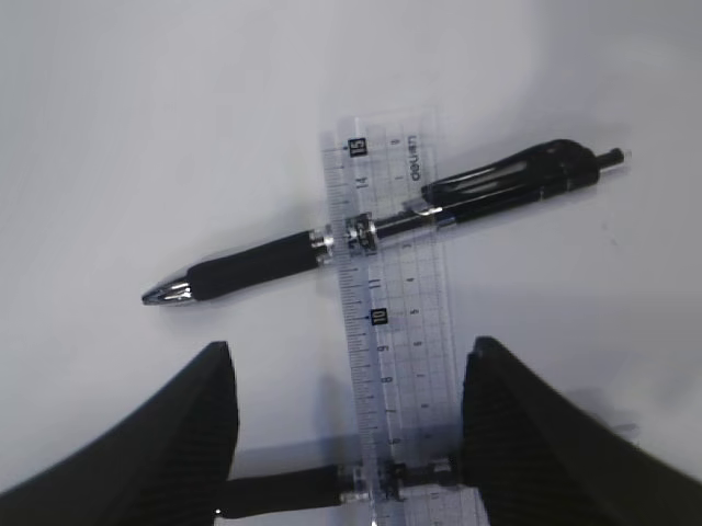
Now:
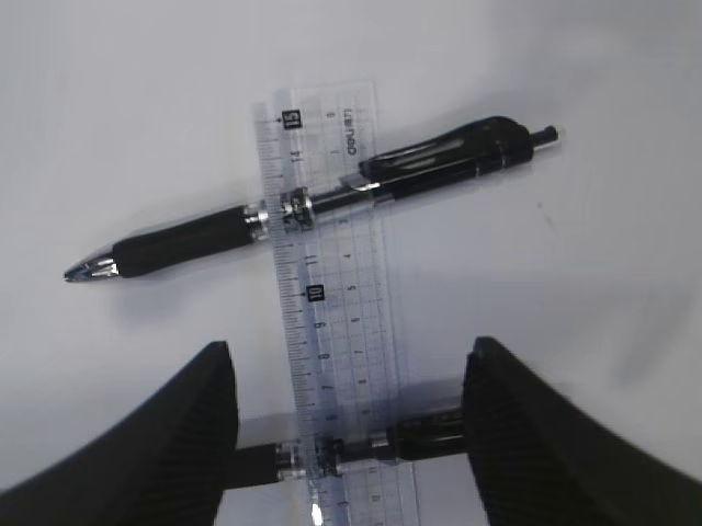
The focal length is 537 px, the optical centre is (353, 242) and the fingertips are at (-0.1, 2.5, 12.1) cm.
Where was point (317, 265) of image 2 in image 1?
[381, 289]
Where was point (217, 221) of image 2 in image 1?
[285, 246]
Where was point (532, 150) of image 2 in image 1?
[598, 173]
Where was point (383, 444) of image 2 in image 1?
[445, 469]
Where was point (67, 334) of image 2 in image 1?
[142, 355]
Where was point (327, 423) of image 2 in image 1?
[390, 447]
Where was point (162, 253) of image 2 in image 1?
[234, 277]
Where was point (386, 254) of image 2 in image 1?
[449, 278]
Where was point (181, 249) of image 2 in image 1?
[251, 273]
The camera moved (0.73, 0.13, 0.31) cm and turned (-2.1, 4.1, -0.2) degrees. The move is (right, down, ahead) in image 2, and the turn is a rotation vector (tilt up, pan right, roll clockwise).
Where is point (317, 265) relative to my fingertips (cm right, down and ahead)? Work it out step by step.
Same point in image 1: (381, 289)
Lens distortion: small
Without the rotation = (381, 289) rotated by (2.1, -4.1, 0.2) degrees = (342, 269)
Shift in x = 342 - 317 = 25 px
Pixels from centre = 342 - 353 = -11 px
Depth = (focal length × move right - pixels from centre × move ahead) / shift = (537 × 0.73 - (-11) × 0.31) / 25 = (392.01 - (-3.41)) / 25 = 395.42 / 25 = 15.8 cm
Right of the camera = (x - centre x) × depth / focal length = (317 - 353) × 15.8 / 537 = -1.1 cm
Down from the camera = (y - centre y) × depth / focal length = (265 - 242) × 15.8 / 537 = 0.7 cm
Offset = (right, down, depth) - fingertips = (-1.1, 0.7, 15.8) - (-0.1, 2.5, 12.1) = (-1.0, -1.8, 3.7) cm
If I closed now, would that point be between the fingertips? no
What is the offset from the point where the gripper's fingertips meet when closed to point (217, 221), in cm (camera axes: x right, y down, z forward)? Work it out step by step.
Same point in image 1: (285, 246)
Lens distortion: small
Without the rotation = (285, 246) rotated by (2.1, -4.1, 0.2) degrees = (246, 226)
Shift in x = 246 - 217 = 29 px
Pixels from centre = 246 - 353 = -107 px
Depth = (focal length × move right - pixels from centre × move ahead) / shift = (537 × 0.73 - (-107) × 0.31) / 29 = (392.01 - (-33.17)) / 29 = 425.18 / 29 = 14.7 cm
Right of the camera = (x - centre x) × depth / focal length = (217 - 353) × 14.7 / 537 = -3.7 cm
Down from the camera = (y - centre y) × depth / focal length = (221 - 242) × 14.7 / 537 = -0.6 cm
Offset = (right, down, depth) - fingertips = (-3.7, -0.6, 14.7) - (-0.1, 2.5, 12.1) = (-3.6, -3.1, 2.6) cm
If I closed now, would that point be between the fingertips? no
